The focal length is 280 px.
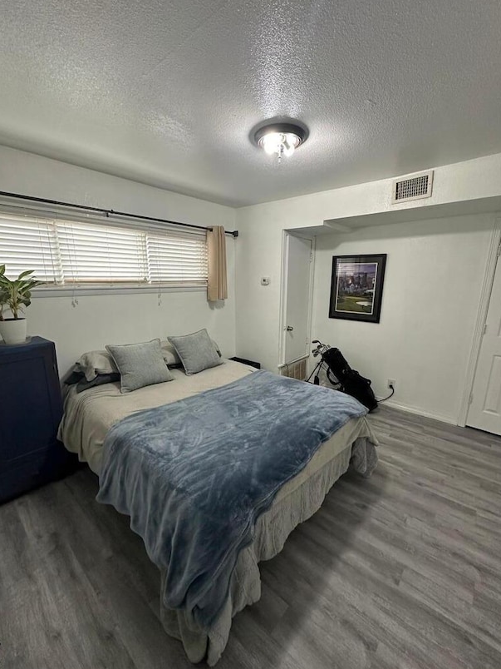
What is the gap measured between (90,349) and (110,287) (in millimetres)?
630

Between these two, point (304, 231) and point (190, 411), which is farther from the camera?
point (304, 231)

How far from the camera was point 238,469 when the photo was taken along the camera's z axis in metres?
1.35

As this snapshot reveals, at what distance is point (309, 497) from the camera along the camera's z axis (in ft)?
5.50

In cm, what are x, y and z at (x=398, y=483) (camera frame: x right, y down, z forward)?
(116, 117, 216)

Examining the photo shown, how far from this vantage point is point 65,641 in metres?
1.18

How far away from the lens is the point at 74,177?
2408mm

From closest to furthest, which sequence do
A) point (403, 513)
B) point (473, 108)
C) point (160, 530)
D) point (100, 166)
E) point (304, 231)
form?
point (160, 530)
point (473, 108)
point (403, 513)
point (100, 166)
point (304, 231)

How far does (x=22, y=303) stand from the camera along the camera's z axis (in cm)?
211

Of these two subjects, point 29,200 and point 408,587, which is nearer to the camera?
point 408,587

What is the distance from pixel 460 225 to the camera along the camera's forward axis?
109 inches

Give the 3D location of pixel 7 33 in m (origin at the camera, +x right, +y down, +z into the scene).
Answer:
(-0.96, -1.18, 1.12)

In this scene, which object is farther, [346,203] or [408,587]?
[346,203]

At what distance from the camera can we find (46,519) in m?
1.81

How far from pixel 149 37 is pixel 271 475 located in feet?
6.44

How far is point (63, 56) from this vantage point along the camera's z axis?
1.23 metres

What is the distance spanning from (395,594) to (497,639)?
40 centimetres

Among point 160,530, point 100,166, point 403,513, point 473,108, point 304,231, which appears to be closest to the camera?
point 160,530

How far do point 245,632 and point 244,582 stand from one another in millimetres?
261

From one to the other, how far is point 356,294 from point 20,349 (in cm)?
341

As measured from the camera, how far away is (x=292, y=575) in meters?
1.47

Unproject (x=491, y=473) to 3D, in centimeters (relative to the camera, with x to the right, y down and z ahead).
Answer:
(197, 114, 224)

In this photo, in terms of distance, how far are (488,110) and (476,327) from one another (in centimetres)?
195
